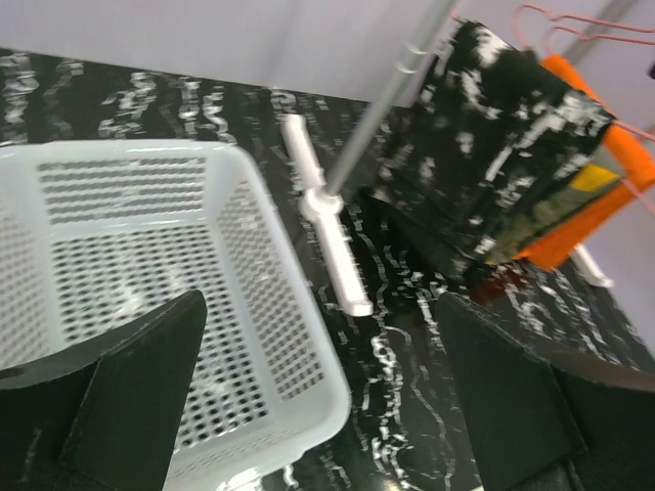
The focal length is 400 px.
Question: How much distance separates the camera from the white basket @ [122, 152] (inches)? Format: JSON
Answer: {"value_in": 16.4}

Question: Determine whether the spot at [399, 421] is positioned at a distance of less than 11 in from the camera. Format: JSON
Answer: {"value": false}

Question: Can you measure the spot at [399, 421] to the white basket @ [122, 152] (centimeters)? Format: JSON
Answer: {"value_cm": 43.9}

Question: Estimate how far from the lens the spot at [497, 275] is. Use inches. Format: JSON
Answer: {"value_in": 27.3}

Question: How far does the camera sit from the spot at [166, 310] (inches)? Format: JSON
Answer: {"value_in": 4.6}

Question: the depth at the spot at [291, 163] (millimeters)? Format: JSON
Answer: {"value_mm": 653}

